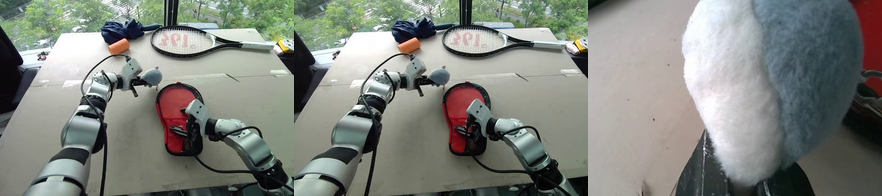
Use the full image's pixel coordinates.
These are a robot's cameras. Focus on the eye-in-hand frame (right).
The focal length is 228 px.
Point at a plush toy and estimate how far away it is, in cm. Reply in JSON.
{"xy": [776, 74], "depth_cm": 5.5}
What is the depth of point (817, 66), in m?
0.053
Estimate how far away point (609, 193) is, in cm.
12.0
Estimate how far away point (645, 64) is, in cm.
16.5
